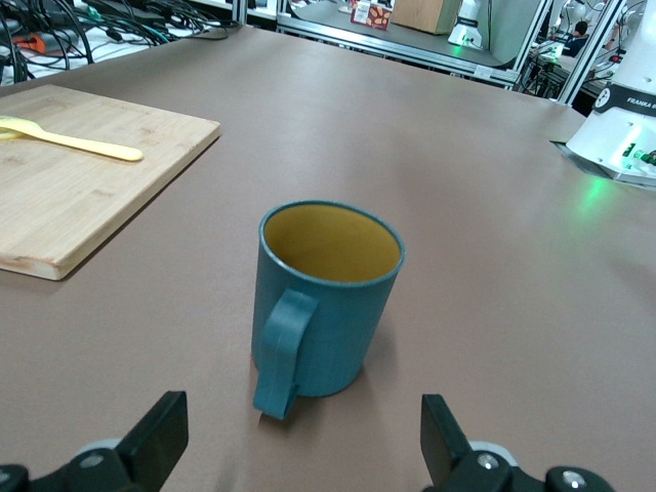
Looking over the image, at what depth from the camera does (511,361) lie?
0.30 m

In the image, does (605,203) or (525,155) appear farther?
(525,155)

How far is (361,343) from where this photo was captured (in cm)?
23.0

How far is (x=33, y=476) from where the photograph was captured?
181mm

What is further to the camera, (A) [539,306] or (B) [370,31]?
(B) [370,31]

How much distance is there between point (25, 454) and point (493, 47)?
2.67 metres

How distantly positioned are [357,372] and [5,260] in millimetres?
250

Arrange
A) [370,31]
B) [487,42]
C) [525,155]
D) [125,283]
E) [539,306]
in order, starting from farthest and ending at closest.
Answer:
[487,42], [370,31], [525,155], [539,306], [125,283]

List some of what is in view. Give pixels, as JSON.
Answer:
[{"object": "cardboard box", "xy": [421, 13]}]

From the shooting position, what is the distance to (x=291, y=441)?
0.717ft

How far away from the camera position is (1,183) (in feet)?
1.08

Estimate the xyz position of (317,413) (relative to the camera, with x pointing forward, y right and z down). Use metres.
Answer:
(0.236, -0.008, 0.097)

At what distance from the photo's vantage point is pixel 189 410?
0.726ft

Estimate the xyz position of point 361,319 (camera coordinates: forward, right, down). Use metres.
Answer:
(0.211, 0.016, 0.037)

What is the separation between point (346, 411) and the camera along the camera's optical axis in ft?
0.79

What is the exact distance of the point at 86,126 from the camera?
45.0 cm

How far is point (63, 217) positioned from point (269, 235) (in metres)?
0.20

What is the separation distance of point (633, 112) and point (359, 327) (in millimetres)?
793
